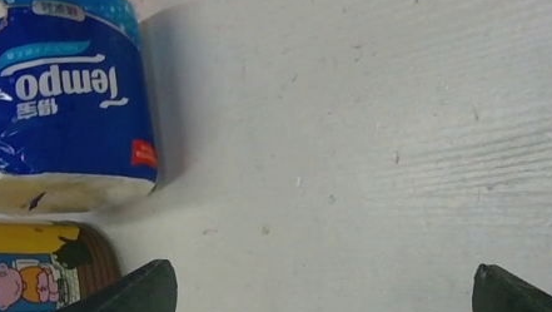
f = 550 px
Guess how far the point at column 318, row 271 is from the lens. 25.4 centimeters
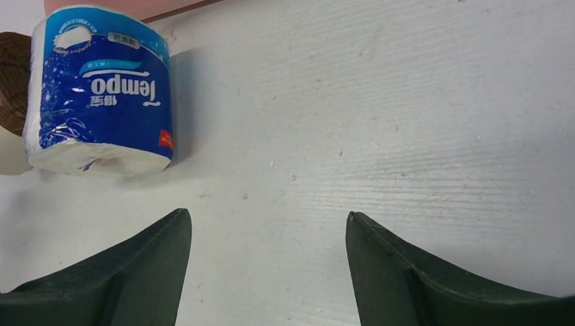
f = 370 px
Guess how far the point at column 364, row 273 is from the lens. 12.0 centimeters
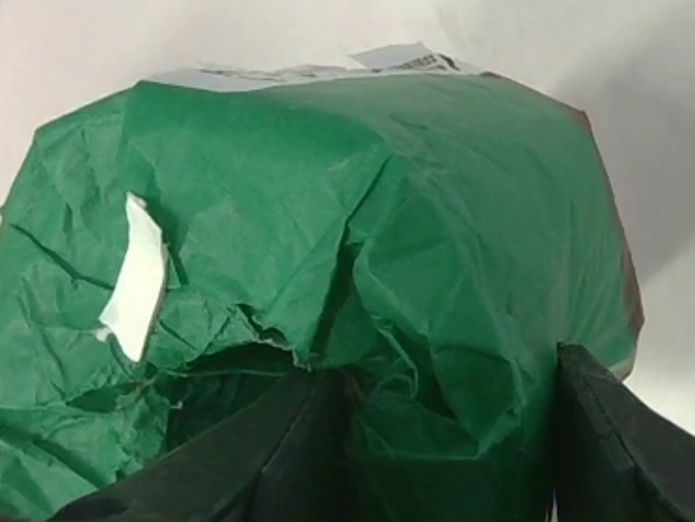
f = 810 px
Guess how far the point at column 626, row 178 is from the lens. 28.3 centimeters
